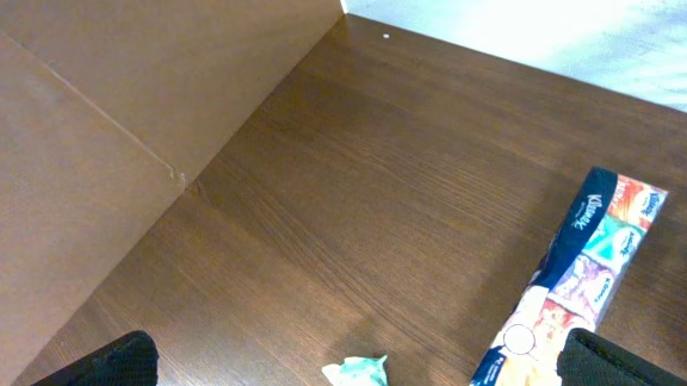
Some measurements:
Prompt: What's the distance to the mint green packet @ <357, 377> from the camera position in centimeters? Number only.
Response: 37.7

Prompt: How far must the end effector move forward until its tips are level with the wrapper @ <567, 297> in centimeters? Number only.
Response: 21.7

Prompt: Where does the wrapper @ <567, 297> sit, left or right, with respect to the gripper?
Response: right

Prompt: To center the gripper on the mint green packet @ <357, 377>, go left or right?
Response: left

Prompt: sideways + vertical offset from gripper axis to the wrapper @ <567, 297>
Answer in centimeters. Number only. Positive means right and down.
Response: [18.0, 15.3]

